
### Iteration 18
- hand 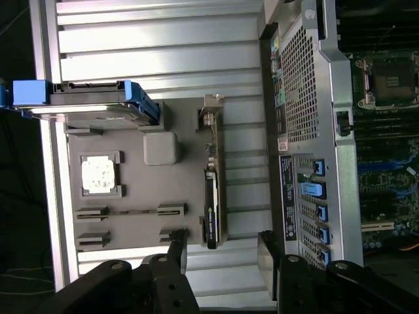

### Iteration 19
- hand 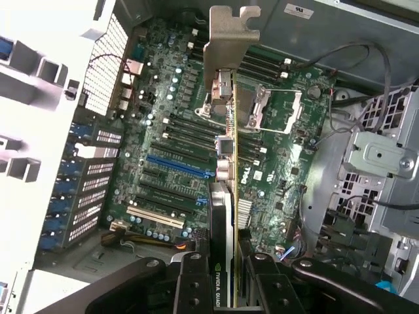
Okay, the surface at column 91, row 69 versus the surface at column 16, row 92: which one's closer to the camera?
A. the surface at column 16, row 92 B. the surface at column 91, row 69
B
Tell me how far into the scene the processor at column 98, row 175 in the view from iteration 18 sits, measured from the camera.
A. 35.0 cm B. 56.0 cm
A
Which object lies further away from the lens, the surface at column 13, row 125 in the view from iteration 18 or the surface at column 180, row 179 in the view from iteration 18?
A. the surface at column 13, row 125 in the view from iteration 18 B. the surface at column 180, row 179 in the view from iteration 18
A
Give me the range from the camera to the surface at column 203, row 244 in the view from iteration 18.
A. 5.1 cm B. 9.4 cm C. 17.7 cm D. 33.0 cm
D
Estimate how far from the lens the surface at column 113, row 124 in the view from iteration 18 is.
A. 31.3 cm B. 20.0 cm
A
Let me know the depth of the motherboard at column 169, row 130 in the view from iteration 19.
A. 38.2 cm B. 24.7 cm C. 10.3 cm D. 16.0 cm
A
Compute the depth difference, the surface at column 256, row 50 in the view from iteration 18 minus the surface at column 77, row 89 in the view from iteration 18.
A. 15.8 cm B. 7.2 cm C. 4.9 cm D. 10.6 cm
A
